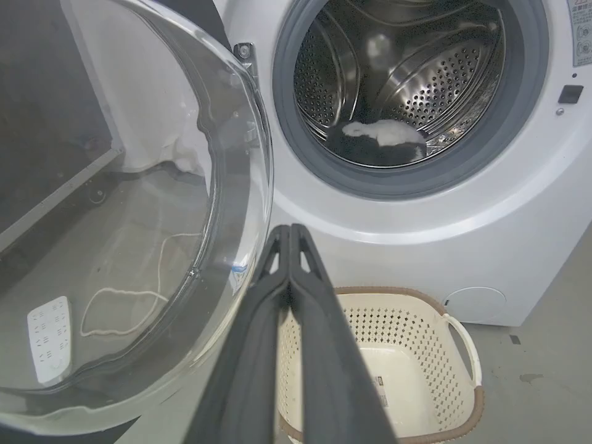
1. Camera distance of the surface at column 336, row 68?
Roughly 72.1 cm.
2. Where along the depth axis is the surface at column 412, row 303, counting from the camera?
54.8 cm.
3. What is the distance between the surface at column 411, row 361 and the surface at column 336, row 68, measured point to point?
Straight line: 66.7 cm.
